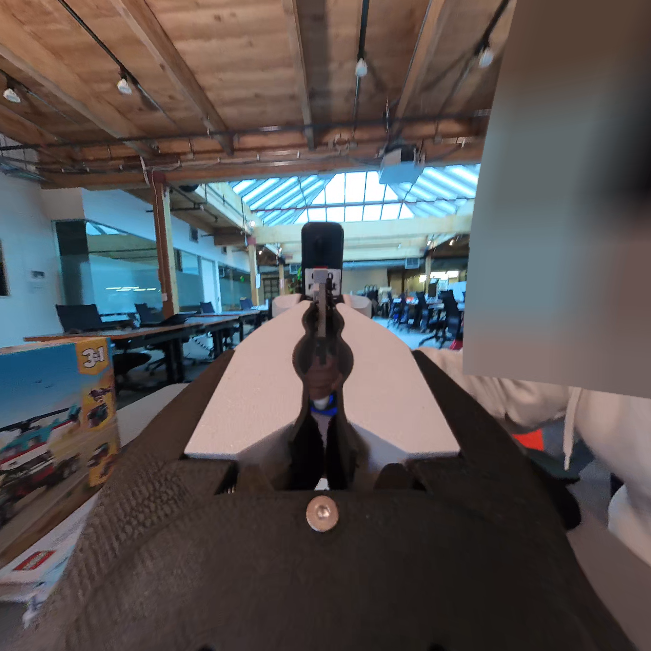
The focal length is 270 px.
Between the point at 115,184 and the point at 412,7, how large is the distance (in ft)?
14.74

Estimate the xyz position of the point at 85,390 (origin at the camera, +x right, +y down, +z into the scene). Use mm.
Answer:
(-285, 77, 324)

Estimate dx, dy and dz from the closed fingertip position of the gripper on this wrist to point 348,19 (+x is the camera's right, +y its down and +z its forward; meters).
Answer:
(0.205, -2.773, 2.337)

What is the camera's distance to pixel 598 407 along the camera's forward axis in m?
0.27

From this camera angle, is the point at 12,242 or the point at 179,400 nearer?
the point at 179,400

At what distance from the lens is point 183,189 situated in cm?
470.0

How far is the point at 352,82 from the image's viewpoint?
10.519 ft

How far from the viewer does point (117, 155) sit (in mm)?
4080

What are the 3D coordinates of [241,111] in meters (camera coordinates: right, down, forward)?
(-1.102, -2.801, 3.573)

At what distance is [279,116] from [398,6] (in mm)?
1825

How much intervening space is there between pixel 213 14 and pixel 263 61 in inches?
23.29

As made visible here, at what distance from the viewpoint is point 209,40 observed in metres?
2.63

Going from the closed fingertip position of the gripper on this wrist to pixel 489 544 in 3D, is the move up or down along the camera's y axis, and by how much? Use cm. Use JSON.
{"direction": "down", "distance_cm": 4.6}

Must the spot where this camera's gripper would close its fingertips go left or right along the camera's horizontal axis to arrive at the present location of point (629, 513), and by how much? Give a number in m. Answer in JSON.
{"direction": "right", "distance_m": 0.293}

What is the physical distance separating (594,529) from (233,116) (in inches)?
188.39

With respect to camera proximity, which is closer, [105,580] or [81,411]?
[105,580]

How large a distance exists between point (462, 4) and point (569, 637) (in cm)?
386.9

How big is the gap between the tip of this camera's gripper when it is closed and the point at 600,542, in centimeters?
33.3

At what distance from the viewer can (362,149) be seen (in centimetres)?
406.1

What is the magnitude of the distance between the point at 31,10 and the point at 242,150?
2240mm

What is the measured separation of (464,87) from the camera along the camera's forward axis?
329.6 centimetres

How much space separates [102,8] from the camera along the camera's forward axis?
2313mm

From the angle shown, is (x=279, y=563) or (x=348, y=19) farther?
(x=348, y=19)

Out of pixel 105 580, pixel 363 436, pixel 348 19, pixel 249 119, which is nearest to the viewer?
pixel 105 580

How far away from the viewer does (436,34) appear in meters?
2.43

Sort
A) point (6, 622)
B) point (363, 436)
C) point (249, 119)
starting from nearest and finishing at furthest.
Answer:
1. point (363, 436)
2. point (6, 622)
3. point (249, 119)

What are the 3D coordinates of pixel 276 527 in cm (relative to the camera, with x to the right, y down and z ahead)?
(-0.9, 3.5, 4.8)
